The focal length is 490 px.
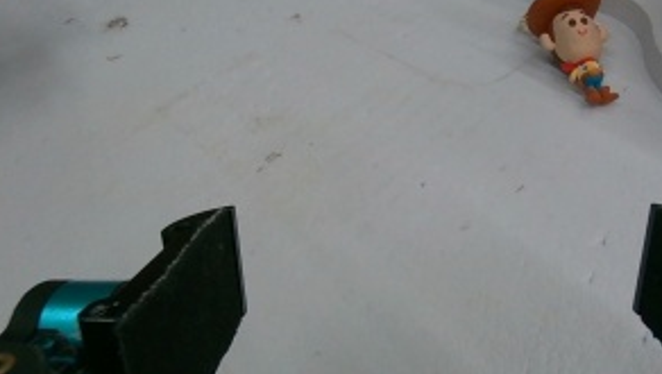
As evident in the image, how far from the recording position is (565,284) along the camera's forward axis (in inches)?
6.92

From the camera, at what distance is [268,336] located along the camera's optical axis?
0.193 metres

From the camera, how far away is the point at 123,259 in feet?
0.788

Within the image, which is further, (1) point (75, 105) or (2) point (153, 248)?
(1) point (75, 105)

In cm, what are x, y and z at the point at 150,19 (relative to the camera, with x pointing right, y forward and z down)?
(-14.0, 41.3, -13.2)

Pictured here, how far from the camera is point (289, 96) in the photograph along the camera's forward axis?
0.978 ft

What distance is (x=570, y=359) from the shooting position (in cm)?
15.8

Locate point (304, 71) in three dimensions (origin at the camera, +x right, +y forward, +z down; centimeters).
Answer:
(-1.5, 31.2, -7.1)

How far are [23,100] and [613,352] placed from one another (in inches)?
15.36

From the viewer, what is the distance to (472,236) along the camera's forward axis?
20.0cm

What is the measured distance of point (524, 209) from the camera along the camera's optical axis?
203mm

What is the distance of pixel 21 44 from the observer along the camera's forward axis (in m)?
0.434

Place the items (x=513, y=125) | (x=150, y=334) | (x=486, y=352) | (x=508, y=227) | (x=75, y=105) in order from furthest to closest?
(x=75, y=105)
(x=513, y=125)
(x=508, y=227)
(x=486, y=352)
(x=150, y=334)

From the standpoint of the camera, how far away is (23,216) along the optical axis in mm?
280

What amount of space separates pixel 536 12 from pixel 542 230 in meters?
0.136

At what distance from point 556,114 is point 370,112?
9.7cm

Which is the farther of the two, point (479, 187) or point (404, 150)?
point (404, 150)

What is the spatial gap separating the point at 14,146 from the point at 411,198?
25.6cm

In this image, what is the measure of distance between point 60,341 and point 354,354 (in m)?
0.124

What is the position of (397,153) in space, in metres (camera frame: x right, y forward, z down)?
(0.034, 0.245, -0.017)

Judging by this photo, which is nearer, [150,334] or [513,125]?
[150,334]

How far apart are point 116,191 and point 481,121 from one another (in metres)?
0.195

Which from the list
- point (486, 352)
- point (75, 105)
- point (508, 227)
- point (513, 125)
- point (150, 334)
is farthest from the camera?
point (75, 105)
